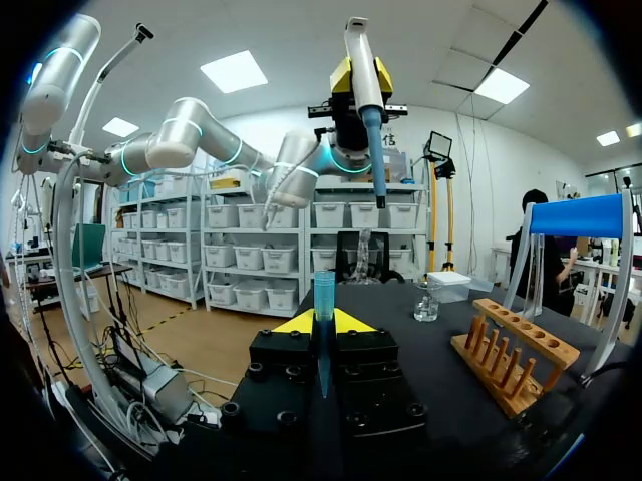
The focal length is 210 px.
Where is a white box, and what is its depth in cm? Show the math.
Pixel: (279, 260)
Endpoints: (263, 260), (294, 260)
Span in pixels = 294 − 263 = 31 px
True span ≈ 29.6 cm
Distance = focal length × true span ÷ span in pixels = 210 × 29.6 ÷ 31 = 200.5 cm
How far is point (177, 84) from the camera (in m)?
1.563
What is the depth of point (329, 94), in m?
2.222
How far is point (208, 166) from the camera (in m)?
2.034
